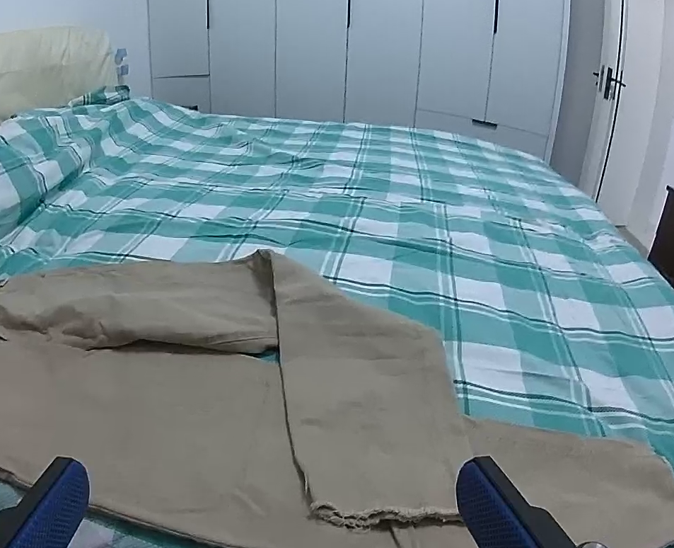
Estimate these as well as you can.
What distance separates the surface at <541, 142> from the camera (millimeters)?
It's roughly 2210 millimeters from the lens.
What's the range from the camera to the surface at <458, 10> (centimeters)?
Roughly 193.9 centimeters.
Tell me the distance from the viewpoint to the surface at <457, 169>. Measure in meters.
Roughly 1.223 meters.
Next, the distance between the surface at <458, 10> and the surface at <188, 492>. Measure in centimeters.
About 241.3 centimeters apart.
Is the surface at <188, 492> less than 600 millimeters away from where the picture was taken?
Yes.
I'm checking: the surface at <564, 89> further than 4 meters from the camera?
No.
